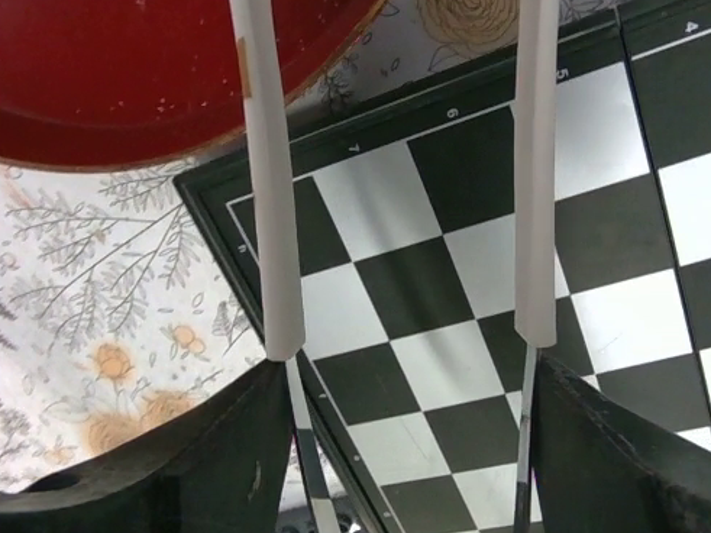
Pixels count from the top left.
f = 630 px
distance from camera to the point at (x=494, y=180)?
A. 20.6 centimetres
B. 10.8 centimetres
A
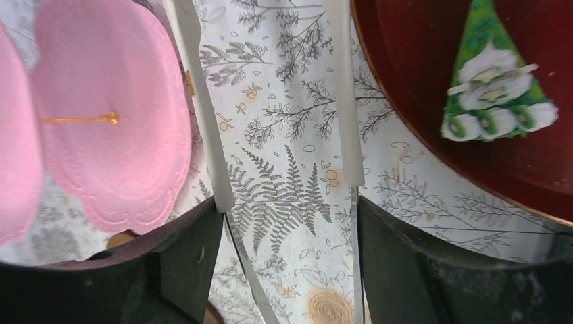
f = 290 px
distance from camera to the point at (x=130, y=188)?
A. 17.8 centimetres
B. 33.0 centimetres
B
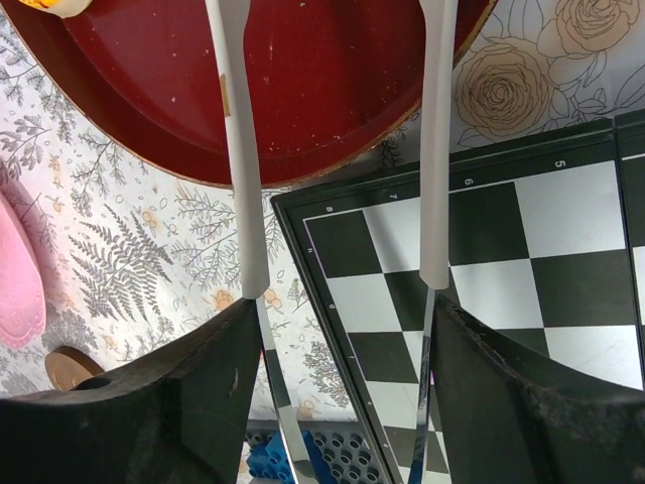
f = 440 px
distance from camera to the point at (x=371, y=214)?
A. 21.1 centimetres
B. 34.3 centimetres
A
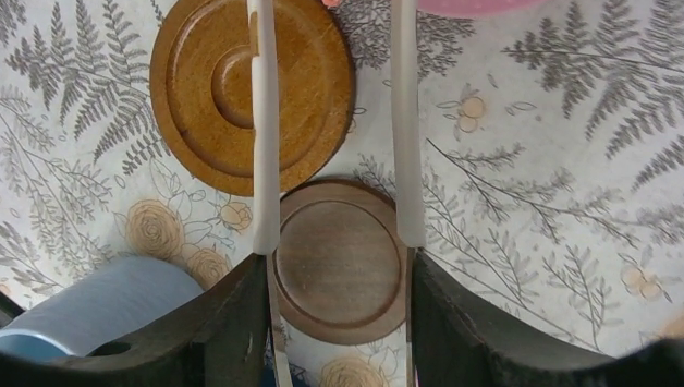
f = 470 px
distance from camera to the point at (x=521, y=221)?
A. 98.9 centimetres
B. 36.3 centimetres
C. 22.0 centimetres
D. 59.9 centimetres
C
